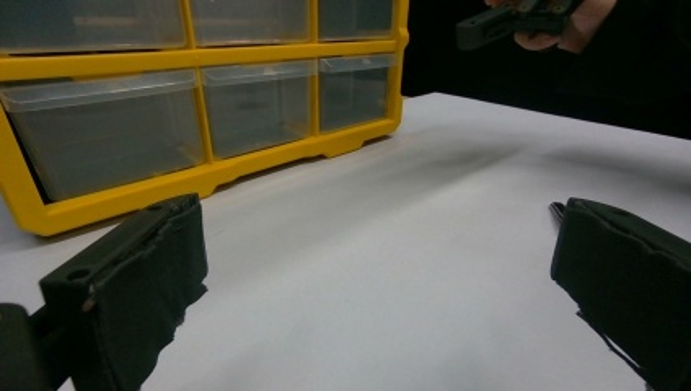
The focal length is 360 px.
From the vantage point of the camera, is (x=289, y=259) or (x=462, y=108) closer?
(x=289, y=259)

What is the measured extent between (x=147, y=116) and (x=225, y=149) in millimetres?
71

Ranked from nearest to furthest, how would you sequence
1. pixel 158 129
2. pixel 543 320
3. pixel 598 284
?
pixel 598 284
pixel 543 320
pixel 158 129

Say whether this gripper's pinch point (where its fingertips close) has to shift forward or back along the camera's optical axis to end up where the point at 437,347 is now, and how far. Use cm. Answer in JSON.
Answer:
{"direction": "forward", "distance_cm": 6.4}

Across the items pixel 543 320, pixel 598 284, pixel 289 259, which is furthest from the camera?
pixel 289 259

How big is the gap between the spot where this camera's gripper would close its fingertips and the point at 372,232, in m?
0.158

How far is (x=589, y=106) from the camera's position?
577 millimetres

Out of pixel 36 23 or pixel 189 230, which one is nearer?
pixel 189 230

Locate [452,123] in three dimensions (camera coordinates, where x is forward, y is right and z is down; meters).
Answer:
(0.550, 0.166, -0.114)

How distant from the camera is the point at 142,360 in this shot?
68 millimetres

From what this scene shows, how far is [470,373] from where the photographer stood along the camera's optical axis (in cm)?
16.5

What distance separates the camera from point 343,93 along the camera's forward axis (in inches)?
15.75

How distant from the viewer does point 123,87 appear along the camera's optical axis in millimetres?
242

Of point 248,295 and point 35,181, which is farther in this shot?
point 35,181

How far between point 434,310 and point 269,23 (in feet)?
0.892

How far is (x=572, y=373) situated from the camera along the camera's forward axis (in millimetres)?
166

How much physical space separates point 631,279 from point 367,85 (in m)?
0.383

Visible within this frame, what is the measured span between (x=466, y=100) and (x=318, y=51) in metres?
0.443

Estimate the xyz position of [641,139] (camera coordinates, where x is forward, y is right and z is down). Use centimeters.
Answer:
(49.1, 41.4, -8.0)

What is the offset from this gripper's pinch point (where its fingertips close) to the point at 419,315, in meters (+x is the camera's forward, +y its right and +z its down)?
(0.083, 0.032, 0.059)

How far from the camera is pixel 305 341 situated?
17.9 cm

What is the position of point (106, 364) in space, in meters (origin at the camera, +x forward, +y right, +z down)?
(0.059, -0.040, 0.028)

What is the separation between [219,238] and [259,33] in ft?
0.597

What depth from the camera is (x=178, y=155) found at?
0.975 feet

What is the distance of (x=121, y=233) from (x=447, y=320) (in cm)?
17.0

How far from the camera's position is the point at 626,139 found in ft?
1.610

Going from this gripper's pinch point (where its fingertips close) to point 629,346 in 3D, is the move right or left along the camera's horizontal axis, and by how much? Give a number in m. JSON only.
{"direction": "right", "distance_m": 0.048}
